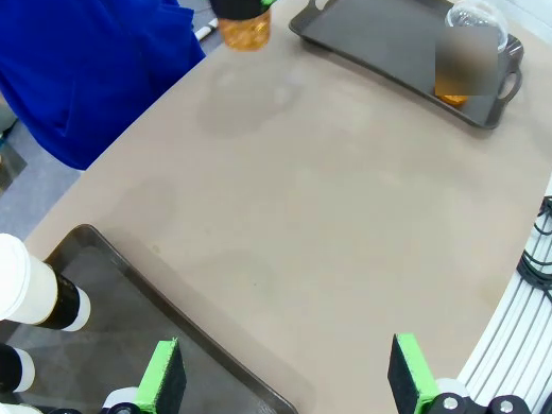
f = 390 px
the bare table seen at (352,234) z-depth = 48.5 cm
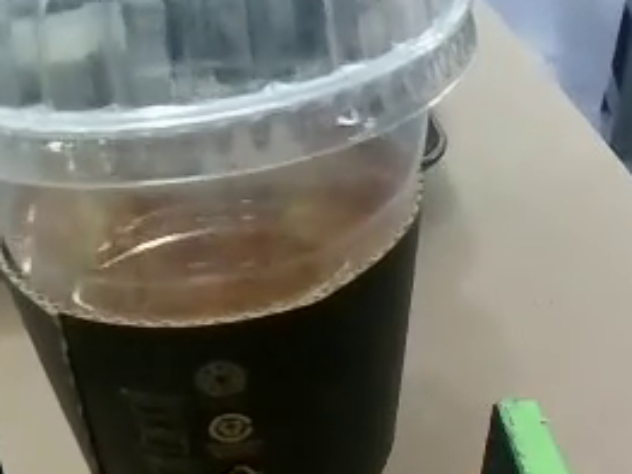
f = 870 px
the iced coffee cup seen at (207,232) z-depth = 11.4 cm
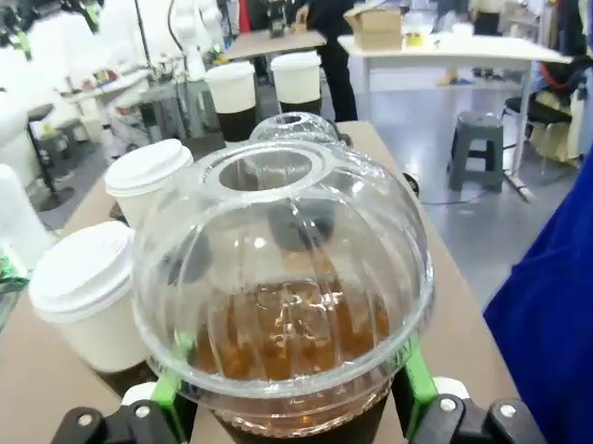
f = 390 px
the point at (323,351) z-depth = 8.8 cm
